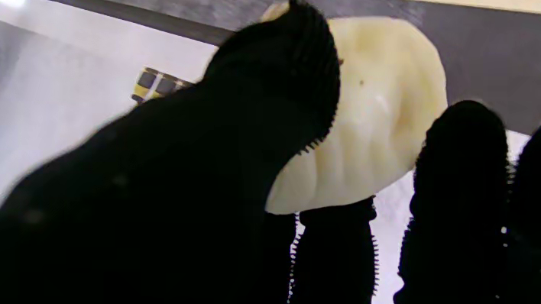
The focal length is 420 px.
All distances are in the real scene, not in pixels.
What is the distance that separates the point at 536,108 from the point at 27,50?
803 mm

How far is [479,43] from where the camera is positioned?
348 mm

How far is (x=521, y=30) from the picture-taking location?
33.4 cm

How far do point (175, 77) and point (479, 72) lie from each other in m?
0.34

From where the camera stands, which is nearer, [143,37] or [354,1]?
[354,1]

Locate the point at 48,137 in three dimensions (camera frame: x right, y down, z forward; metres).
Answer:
(-0.350, -0.021, 0.688)

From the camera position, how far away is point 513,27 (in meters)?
0.34

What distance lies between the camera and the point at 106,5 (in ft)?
2.09

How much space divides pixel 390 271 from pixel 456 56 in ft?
0.63

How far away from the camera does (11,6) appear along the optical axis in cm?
84.5

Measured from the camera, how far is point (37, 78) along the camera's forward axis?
740 mm

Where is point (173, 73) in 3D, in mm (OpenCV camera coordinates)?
(-118, -95, 532)

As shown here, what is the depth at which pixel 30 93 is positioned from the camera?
0.75 meters

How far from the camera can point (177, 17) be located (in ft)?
1.80

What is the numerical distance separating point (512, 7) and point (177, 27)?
0.38 metres

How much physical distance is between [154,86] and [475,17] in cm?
37.8

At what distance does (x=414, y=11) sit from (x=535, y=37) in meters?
0.10

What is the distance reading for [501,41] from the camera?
34.0 centimetres

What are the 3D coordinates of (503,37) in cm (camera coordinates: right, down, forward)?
(19.3, -9.5, 34.0)
